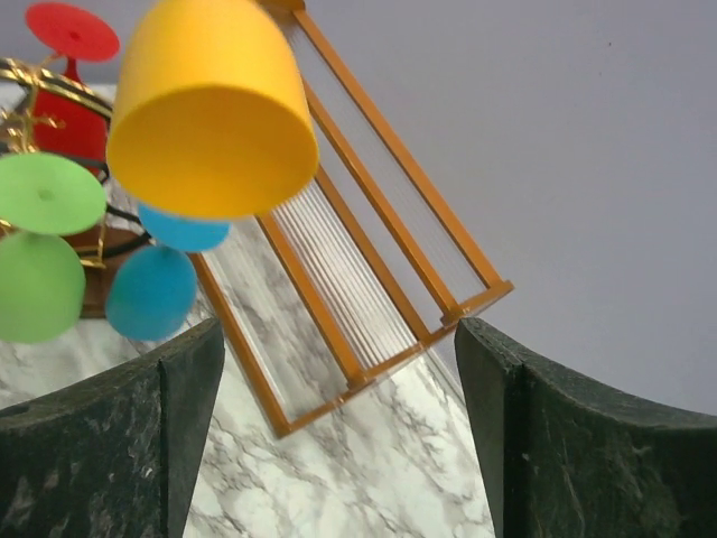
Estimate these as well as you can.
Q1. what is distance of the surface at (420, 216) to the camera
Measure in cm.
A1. 49.0

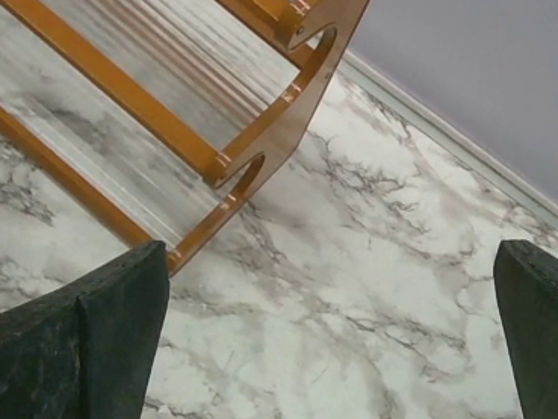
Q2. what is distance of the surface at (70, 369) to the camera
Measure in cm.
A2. 10.3

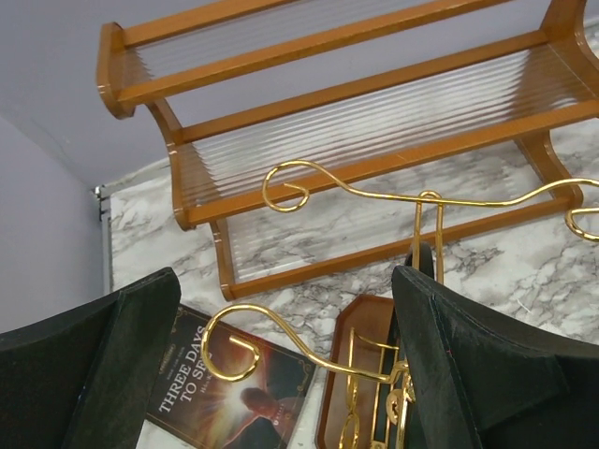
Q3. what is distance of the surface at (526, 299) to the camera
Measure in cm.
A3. 45.8

